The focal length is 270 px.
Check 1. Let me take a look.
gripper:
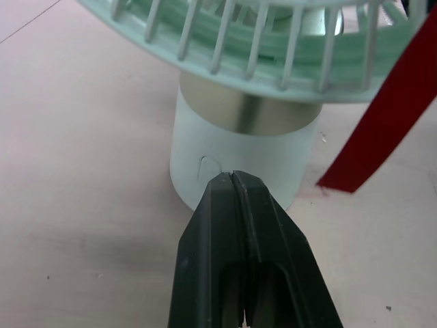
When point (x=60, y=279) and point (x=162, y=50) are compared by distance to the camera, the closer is point (x=162, y=50).
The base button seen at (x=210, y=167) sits 0.12 m from the camera.
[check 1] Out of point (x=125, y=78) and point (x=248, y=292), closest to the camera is point (x=248, y=292).
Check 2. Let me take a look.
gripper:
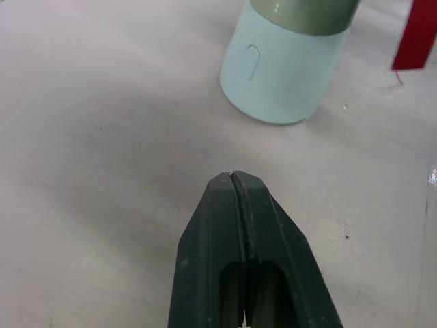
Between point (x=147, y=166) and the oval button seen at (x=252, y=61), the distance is 0.09 m.
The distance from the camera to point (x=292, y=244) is 0.06 m.
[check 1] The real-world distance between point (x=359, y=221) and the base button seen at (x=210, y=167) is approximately 0.09 m.
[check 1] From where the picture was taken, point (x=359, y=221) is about 0.15 m away.
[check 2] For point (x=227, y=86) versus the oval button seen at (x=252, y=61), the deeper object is point (x=227, y=86).
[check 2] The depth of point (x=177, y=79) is 0.21 m.
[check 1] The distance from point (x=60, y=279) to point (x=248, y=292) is 0.10 m.
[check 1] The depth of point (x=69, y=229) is 0.13 m.
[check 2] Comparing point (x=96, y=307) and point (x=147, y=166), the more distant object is point (x=147, y=166).
